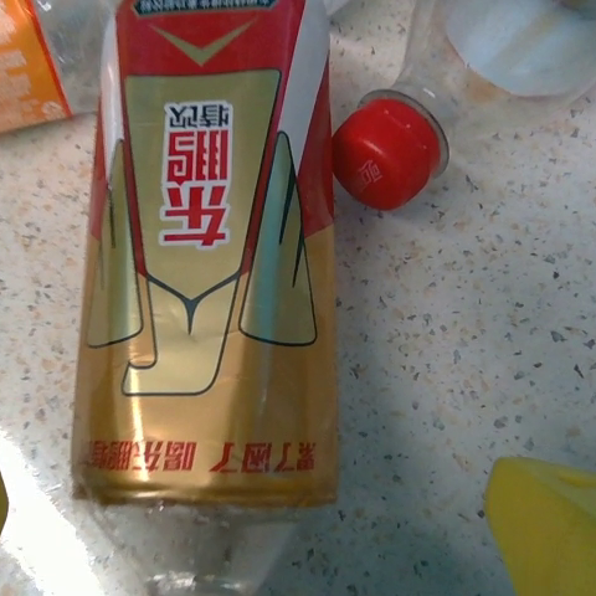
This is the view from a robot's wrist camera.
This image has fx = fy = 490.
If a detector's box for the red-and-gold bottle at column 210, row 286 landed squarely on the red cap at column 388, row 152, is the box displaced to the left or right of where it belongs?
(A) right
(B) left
A
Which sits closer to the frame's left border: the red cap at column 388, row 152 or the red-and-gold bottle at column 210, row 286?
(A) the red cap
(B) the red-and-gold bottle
B
